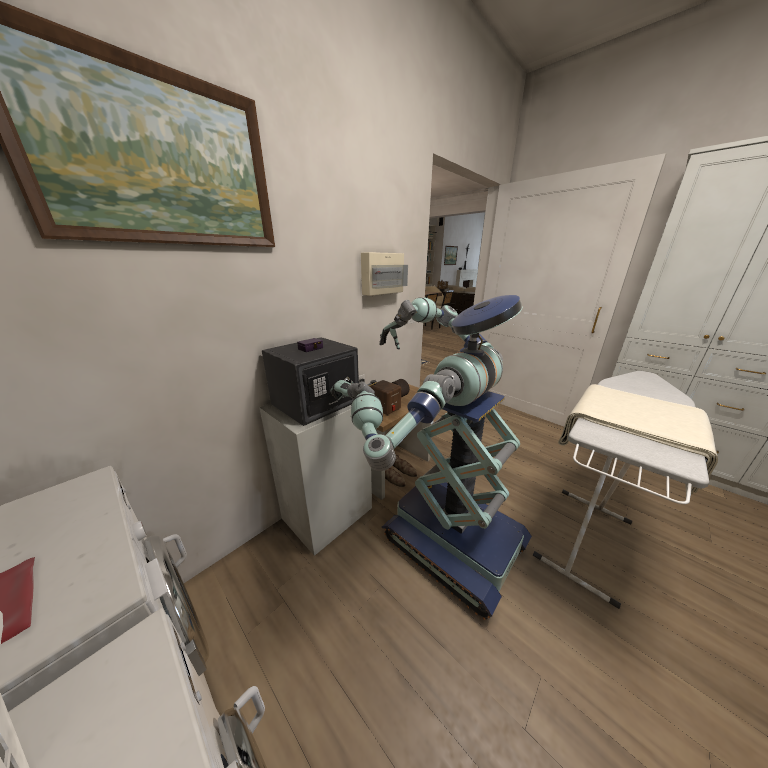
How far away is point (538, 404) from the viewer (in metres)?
2.863

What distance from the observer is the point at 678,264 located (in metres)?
1.812

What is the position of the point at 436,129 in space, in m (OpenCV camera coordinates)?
(0.341, -1.654, 1.810)

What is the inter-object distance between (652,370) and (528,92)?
2.563 m

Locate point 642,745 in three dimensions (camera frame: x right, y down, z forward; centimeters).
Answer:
(87.2, 121.9, 93.9)

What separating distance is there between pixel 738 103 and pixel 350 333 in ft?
9.319

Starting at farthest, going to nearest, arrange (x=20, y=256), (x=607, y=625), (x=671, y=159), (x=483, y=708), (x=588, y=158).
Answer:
1. (x=588, y=158)
2. (x=671, y=159)
3. (x=607, y=625)
4. (x=483, y=708)
5. (x=20, y=256)

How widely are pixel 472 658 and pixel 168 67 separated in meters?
2.375

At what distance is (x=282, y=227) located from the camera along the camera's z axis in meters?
1.280

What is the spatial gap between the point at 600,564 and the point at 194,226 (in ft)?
8.139

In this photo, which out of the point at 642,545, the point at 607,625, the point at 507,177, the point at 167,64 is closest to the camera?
the point at 167,64

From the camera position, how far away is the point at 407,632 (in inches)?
48.17

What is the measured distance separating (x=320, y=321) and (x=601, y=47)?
2.955 m

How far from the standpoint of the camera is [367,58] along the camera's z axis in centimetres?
135.1

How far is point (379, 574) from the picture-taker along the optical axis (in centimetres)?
145.0

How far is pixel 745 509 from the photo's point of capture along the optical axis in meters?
1.835

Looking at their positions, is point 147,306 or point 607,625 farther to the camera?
point 607,625

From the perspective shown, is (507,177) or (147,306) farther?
(507,177)

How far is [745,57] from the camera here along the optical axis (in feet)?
5.553

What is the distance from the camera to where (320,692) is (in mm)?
1053

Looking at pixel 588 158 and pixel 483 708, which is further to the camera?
pixel 588 158

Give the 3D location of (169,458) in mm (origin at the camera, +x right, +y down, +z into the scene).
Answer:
(-927, 322, 1203)

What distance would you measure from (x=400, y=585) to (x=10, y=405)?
5.383 ft
